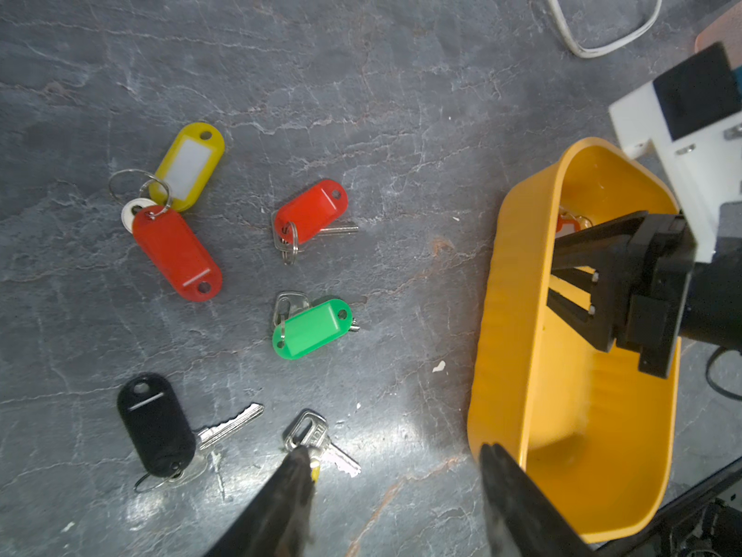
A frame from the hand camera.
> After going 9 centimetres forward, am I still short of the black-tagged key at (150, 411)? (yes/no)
no
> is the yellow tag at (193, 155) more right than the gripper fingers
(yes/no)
no
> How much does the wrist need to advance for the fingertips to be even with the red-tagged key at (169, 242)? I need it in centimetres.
8.1 centimetres
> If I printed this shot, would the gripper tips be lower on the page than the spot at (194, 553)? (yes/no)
no
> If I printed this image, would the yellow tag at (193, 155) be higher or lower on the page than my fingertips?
higher
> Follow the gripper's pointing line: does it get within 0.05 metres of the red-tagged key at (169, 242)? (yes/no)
no
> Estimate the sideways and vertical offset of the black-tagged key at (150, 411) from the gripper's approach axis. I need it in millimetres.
120 millimetres to the left; 33 millimetres down
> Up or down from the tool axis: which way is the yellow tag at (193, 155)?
up
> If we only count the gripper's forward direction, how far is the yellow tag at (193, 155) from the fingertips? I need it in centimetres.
10.7 centimetres
